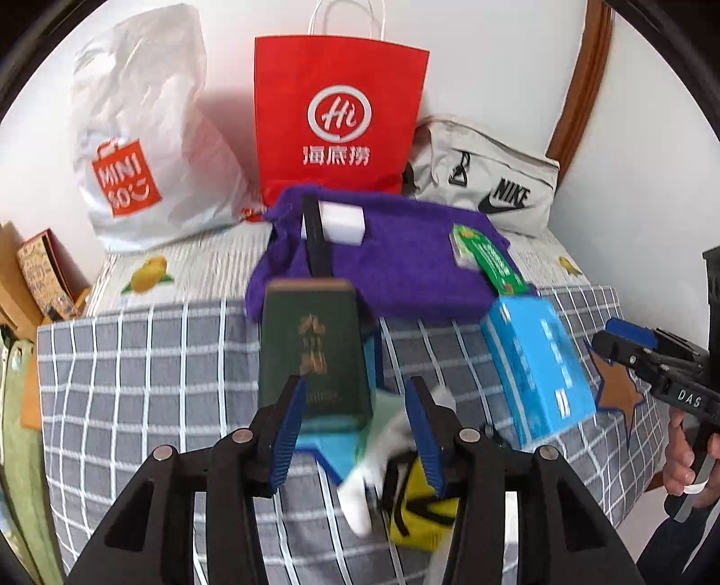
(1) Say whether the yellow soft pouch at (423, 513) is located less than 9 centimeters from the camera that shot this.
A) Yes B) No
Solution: B)
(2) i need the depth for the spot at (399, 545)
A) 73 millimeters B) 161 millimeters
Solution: B)
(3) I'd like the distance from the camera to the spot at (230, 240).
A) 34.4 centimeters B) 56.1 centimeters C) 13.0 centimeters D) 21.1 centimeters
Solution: A)
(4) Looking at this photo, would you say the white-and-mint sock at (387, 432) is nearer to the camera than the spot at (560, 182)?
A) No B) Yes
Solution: B)
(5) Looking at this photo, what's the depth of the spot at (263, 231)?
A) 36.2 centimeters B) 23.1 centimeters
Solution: A)
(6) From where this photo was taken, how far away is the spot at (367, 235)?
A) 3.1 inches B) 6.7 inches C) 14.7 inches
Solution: C)
